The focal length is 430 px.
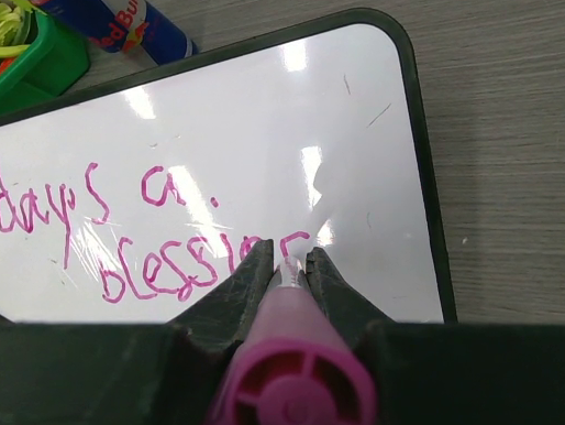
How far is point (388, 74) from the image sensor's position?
161 mm

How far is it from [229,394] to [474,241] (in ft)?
0.746

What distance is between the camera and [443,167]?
0.861 ft

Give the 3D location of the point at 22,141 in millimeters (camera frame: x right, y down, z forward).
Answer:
(-133, -36, 222)

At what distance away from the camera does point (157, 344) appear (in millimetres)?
38

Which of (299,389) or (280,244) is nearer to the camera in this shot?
(299,389)

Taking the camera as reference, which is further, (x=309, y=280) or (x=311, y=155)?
(x=311, y=155)

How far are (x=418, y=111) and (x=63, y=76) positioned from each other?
0.411m

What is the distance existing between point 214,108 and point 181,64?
23 millimetres

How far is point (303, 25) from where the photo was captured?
164 mm

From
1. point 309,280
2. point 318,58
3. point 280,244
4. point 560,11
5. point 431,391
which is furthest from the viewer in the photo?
point 560,11

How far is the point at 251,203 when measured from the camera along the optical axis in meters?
0.197

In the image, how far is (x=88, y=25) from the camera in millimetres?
304

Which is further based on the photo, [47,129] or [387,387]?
[47,129]

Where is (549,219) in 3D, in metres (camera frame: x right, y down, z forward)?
(0.146, 0.004, 0.229)

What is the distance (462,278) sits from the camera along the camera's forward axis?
244 mm

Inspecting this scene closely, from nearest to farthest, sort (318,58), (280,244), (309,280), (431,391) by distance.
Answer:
(431,391) < (309,280) < (318,58) < (280,244)

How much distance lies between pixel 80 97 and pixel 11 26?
12.58 inches

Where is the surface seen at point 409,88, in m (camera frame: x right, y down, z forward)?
(0.048, -0.047, 0.161)

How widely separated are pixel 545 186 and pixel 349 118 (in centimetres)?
13.7

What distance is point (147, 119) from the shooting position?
0.647 ft

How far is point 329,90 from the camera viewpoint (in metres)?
0.170

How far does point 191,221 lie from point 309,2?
22.4 centimetres
